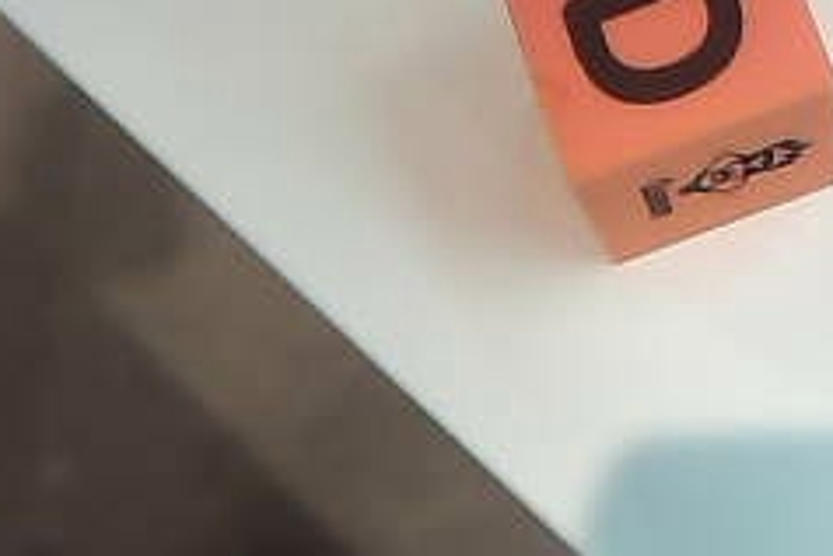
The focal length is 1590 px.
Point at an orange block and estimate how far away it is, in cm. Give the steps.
Position in the image: (673, 54)
Endpoints: (544, 107), (805, 6)
Span in pixels = sqrt((805 - 544)^2 + (107 - 6)^2) = 280 px
Physical span: about 5.0 cm
Depth = focal length * physical span / span in pixels = 1590 * 5.0 / 280 = 28.4 cm
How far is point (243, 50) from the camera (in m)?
0.352
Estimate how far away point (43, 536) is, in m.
1.167
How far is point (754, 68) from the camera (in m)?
0.280
